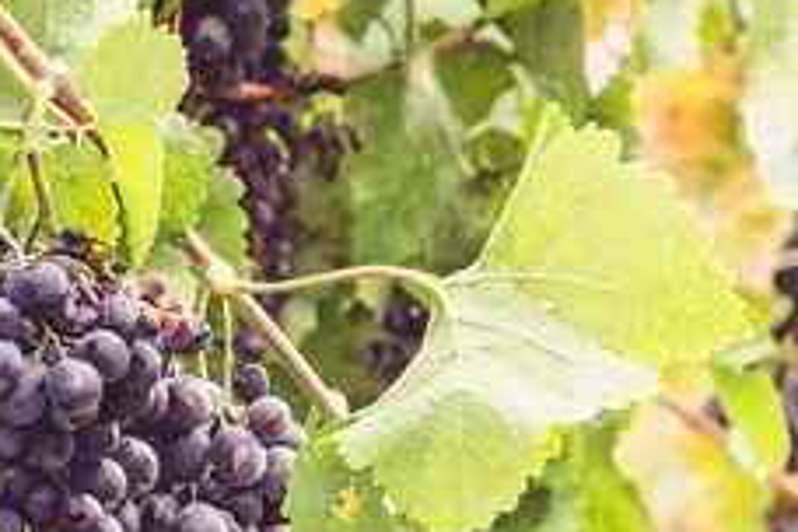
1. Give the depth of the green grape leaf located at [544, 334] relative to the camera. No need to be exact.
Looks like 78 cm.
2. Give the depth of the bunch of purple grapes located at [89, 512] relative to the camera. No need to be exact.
Looks like 72 cm.
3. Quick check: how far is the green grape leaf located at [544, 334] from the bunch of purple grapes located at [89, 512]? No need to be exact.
Best guess: 15 cm.
